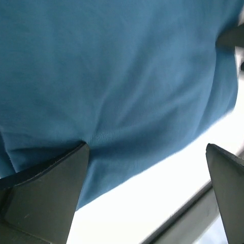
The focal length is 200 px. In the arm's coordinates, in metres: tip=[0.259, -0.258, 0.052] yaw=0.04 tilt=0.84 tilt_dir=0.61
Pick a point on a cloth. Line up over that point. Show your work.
Cloth: at (112, 76)
Where the gripper would land: (125, 135)
Gap right in the picture ≈ -0.008 m
Gap up in the picture ≈ 0.050 m
Picture right, in the arm's axes = (cos(yaw), sin(yaw)) = (cos(0.04), sin(0.04)) = (0.999, 0.040)
Picture up, in the arm's axes = (-sin(yaw), cos(yaw)) = (-0.040, 0.999)
Move = gap right · picture right + gap up · picture up = -0.008 · (0.999, 0.040) + 0.050 · (-0.040, 0.999) = (-0.010, 0.050) m
Target = tip + move = (0.259, -0.258) + (-0.010, 0.050) = (0.249, -0.208) m
Distance to move = √((-0.010)² + 0.050²) = 0.051 m
Lined up before moving (within 0.02 m)? 0.051 ≥ 0.02, so no
